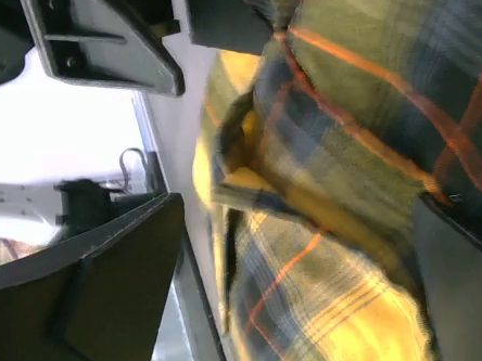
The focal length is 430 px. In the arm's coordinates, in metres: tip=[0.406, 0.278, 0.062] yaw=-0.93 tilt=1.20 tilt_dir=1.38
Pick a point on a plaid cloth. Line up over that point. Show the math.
Plaid cloth: pixel (456, 55)
Going straight down, the gripper lands at: (340, 199)
Error right in the image ≈ 0.044 m
Error up in the image ≈ 0.049 m
Image right, in the arm's axes = (cos(yaw), sin(yaw)) = (cos(-0.93), sin(-0.93)) = (0.598, -0.802)
Image up, in the arm's axes = (-sin(yaw), cos(yaw)) = (0.802, 0.598)
Move = error right * image right + error up * image up = 0.044 * (0.598, -0.802) + 0.049 * (0.802, 0.598) = (0.066, -0.006) m
Target = tip + move = (0.406, 0.278) + (0.066, -0.006) = (0.472, 0.272) m
Distance to move = sqrt(0.066^2 + (-0.006)^2) = 0.066 m
Lined up before moving (within 0.02 m)? 0.066 >= 0.02, so no
